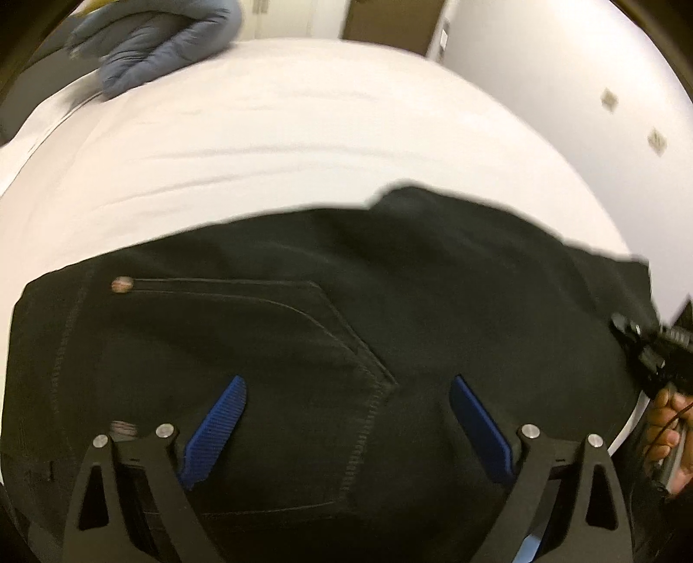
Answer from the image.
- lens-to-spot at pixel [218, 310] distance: 14.6cm
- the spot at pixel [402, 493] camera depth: 10.5cm
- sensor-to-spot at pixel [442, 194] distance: 22.9cm
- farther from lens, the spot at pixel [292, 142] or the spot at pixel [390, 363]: the spot at pixel [292, 142]
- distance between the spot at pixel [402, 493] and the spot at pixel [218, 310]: 14.3cm
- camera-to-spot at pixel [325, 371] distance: 13.8cm
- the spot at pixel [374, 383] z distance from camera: 13.8cm
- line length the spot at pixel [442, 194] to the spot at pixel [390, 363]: 17.0cm
